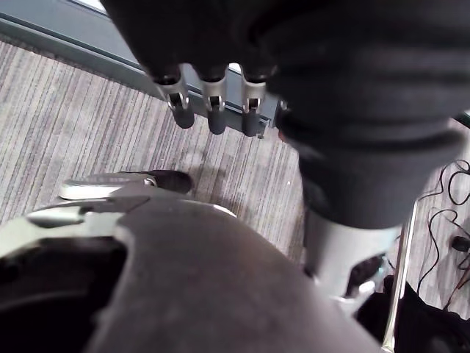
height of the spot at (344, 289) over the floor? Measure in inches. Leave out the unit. 20.2
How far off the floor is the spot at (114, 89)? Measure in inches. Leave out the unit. 0.0
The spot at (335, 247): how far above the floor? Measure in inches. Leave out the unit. 20.4
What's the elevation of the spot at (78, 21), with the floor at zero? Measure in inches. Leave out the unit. 5.6
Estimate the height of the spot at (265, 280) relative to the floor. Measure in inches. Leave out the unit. 20.3
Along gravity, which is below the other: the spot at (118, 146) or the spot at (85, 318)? spot at (118, 146)
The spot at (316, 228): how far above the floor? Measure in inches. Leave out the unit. 20.3
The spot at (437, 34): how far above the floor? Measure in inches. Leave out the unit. 21.9
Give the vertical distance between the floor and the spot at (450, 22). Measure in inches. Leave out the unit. 22.0
